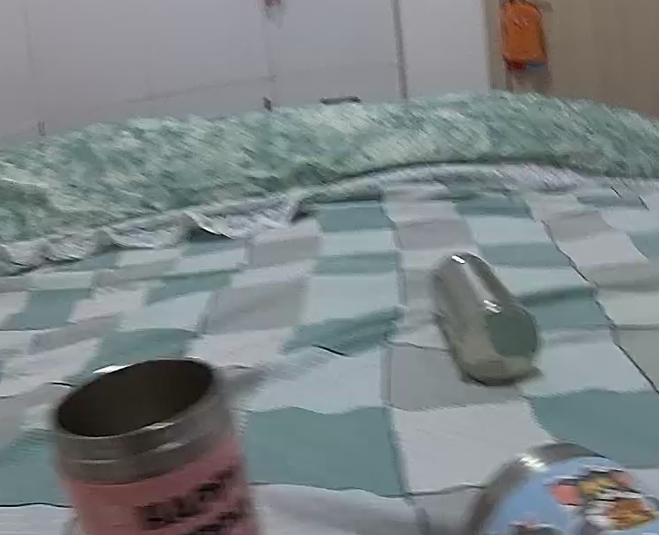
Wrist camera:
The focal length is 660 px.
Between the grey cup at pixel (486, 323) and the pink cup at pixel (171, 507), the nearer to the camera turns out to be the pink cup.
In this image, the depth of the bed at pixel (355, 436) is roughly 40.5 cm.
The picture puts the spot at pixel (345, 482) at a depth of 35.8 cm.
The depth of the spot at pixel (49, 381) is 55.0 cm.
